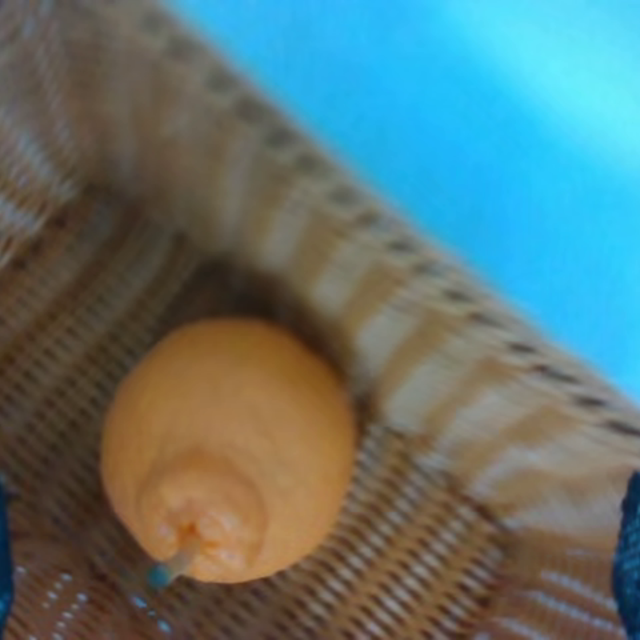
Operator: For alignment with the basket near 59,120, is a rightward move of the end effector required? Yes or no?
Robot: No.
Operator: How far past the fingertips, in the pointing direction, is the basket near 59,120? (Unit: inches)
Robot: 6.9 inches.
